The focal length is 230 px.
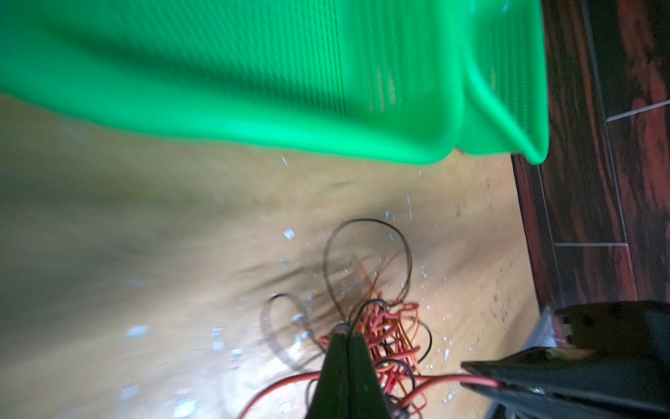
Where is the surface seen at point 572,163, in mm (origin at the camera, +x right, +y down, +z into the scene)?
(474, -97, 492)

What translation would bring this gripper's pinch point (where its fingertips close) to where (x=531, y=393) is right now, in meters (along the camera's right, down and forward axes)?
(0.091, 0.032, 0.021)

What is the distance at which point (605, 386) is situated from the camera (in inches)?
4.32

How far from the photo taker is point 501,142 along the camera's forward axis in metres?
0.311

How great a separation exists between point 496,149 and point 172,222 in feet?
1.257

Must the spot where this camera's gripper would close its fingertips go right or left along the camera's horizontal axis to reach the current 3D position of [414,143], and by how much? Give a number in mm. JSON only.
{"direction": "right", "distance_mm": 42}

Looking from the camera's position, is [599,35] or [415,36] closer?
[415,36]

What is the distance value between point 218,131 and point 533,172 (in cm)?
67.1

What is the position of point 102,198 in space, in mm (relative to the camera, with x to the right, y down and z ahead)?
(-133, -8, 128)

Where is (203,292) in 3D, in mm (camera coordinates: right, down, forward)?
(-92, 48, 152)

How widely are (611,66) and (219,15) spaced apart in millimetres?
646

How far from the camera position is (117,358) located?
0.126m

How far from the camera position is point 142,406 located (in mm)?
130

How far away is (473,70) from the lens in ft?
0.698

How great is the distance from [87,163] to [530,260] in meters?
0.757

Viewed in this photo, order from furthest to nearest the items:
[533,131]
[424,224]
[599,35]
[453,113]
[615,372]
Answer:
[599,35] > [533,131] > [424,224] > [453,113] > [615,372]

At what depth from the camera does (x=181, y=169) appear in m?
0.151

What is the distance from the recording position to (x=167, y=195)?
14.6 centimetres

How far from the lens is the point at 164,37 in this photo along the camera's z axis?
0.483 ft

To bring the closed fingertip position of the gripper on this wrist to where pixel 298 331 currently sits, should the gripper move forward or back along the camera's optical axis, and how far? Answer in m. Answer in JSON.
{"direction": "forward", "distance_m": 0.094}

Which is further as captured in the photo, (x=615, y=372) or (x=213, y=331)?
(x=213, y=331)

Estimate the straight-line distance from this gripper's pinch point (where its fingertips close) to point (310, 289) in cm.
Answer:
10.8

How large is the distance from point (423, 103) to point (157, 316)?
0.766 ft

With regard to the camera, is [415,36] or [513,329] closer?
[415,36]

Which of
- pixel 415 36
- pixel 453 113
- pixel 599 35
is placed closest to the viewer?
pixel 453 113

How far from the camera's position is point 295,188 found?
19.9 cm

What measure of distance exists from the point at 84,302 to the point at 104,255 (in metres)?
0.023
